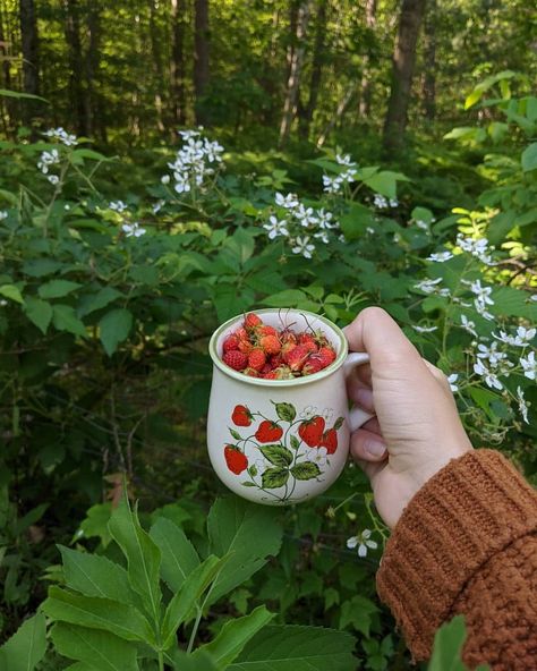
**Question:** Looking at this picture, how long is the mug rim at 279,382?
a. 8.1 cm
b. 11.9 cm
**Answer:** a

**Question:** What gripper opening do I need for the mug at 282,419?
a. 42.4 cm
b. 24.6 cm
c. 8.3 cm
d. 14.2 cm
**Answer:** c

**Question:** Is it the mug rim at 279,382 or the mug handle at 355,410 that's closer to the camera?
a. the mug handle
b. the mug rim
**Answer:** b

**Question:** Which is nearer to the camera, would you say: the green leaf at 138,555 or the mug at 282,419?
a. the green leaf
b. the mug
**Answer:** a

